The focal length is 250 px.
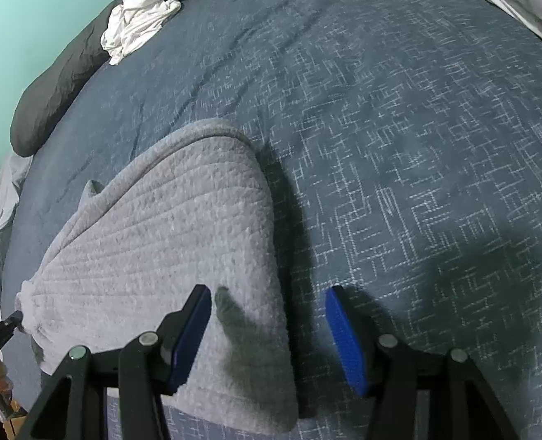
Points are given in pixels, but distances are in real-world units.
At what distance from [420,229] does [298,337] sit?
0.088 m

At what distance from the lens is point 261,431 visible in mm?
89

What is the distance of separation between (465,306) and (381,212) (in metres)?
0.070

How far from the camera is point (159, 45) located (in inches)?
17.11

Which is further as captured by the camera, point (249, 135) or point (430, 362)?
point (249, 135)

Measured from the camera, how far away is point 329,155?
6.47 inches

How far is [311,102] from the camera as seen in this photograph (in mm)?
187

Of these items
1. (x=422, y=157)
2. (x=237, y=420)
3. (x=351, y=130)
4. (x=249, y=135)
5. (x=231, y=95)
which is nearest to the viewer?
(x=237, y=420)

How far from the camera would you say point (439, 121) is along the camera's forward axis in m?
0.129

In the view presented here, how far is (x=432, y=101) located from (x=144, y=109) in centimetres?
36.4

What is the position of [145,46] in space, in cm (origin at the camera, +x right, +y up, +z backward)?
(-33.8, 47.3, -50.2)

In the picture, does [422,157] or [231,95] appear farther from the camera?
[231,95]

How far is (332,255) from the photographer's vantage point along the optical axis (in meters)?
0.138

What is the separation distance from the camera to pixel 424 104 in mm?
138

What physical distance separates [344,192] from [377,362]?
0.338 ft

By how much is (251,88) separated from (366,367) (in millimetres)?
244

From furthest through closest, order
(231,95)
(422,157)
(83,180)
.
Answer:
(83,180) > (231,95) > (422,157)

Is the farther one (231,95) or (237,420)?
(231,95)

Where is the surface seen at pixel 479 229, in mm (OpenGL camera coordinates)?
(109, -4, -99)

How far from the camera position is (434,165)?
12.3 centimetres

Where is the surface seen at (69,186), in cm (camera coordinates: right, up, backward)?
(-40.5, 7.0, -38.5)

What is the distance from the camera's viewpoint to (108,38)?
0.535 metres

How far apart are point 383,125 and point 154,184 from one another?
0.529 feet
